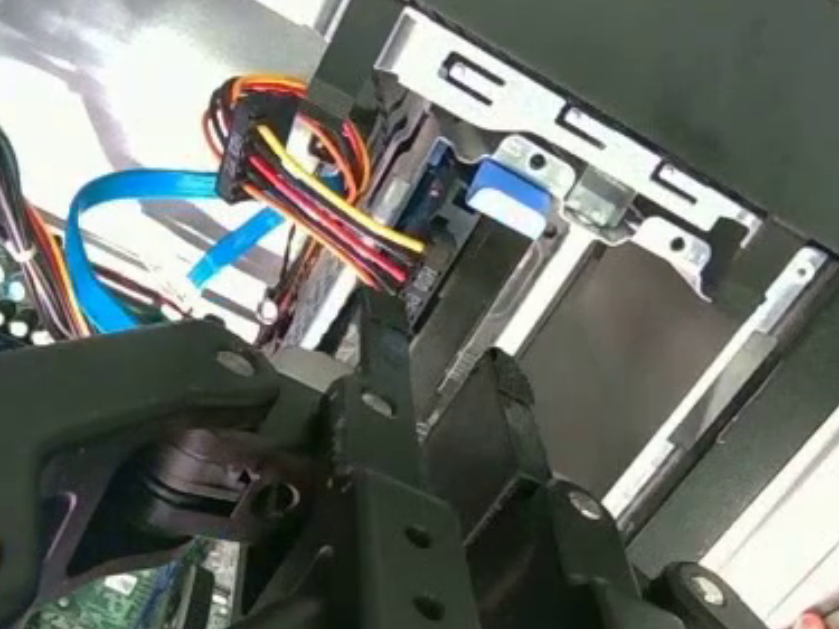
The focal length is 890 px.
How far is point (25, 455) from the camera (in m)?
0.08
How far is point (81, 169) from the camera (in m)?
0.34
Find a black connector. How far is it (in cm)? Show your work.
Position in the image: (276, 110)
Endpoints: (231, 203), (271, 94)
Apparent size = sqrt((271 - 231)^2 + (203 - 94)^2) = 116 px
Physical size: about 2.6 cm
Distance from the camera = focal length * physical size / apparent size = 890 * 2.6 / 116 = 19.9 cm
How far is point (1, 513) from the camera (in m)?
0.07
